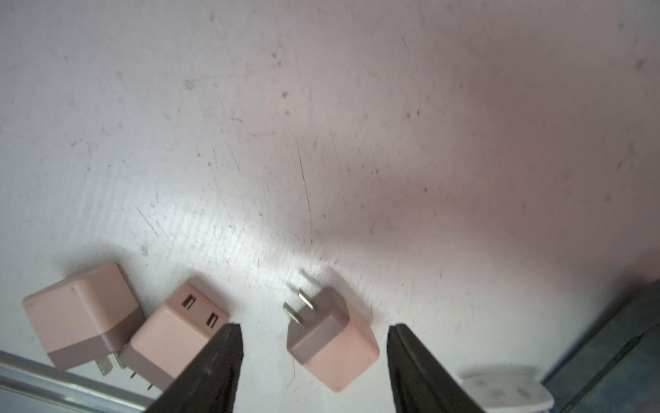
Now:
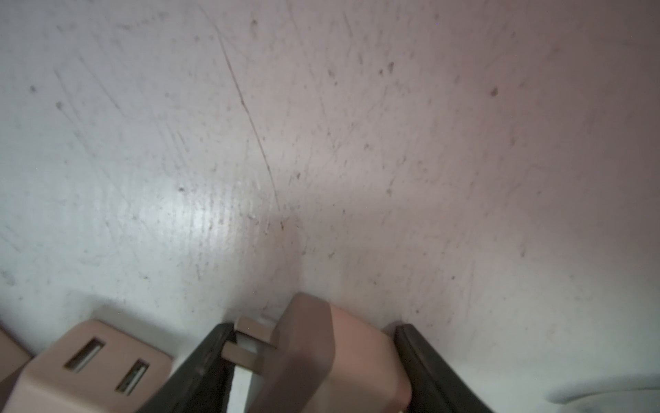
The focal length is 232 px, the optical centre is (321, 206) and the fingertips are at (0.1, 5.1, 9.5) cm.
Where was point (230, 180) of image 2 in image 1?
[288, 213]
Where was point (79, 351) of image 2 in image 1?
[185, 299]
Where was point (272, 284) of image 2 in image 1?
[301, 273]
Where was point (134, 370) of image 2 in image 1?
[212, 317]
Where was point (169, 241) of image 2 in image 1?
[246, 242]
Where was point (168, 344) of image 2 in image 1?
[228, 307]
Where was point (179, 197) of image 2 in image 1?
[258, 218]
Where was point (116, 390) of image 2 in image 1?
[206, 324]
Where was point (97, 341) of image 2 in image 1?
[192, 296]
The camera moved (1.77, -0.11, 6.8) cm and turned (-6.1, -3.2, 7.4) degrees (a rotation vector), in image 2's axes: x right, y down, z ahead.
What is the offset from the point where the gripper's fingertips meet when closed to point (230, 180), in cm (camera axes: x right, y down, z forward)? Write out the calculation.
Match in image 1: (288, 213)
Lens distortion: small
Corrected for the turn = (288, 213) rotated by (6.1, 3.2, -7.4) degrees = (301, 192)
Shift in x = 301 - 230 = 71 px
Pixels from centre = 301 - 321 = -20 px
Depth = (focal length * move right - pixels from centre * move ahead) / shift = (232 * 1.77 - (-20) * 6.8) / 71 = (410.64 - (-136)) / 71 = 546.64 / 71 = 7.7 cm
Right of the camera = (x - centre x) * depth / focal length = (230 - 321) * 7.7 / 232 = -3.0 cm
Down from the camera = (y - centre y) * depth / focal length = (180 - 206) * 7.7 / 232 = -0.9 cm
From the fingertips = (right, down, depth) - fingertips = (-3.0, -0.9, 7.7) - (0.1, 5.1, 9.5) = (-3.1, -6.0, -1.8) cm
If I closed now, would that point be between the fingertips? no
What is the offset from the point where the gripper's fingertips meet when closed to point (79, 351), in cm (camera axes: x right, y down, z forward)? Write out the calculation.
Match in image 1: (185, 299)
Lens distortion: small
Corrected for the turn = (185, 299) rotated by (6.1, 3.2, -7.4) degrees = (217, 284)
Shift in x = 217 - 79 = 138 px
Pixels from centre = 217 - 321 = -104 px
Depth = (focal length * move right - pixels from centre * move ahead) / shift = (232 * 1.77 - (-104) * 6.8) / 138 = (410.64 - (-707.2)) / 138 = 1117.84 / 138 = 8.1 cm
Right of the camera ~ -8.5 cm
Down from the camera ~ 4.8 cm
From the fingertips = (right, down, depth) - fingertips = (-8.5, 4.8, 8.1) - (0.1, 5.1, 9.5) = (-8.6, -0.3, -1.4) cm
If I closed now, would that point be between the fingertips? no
